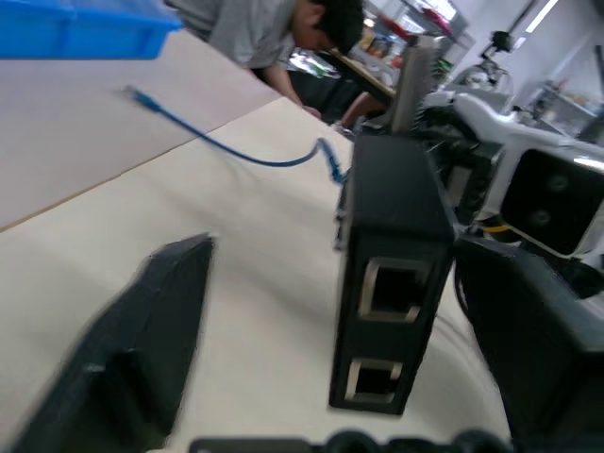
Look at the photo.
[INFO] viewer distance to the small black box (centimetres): 8.8
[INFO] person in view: True
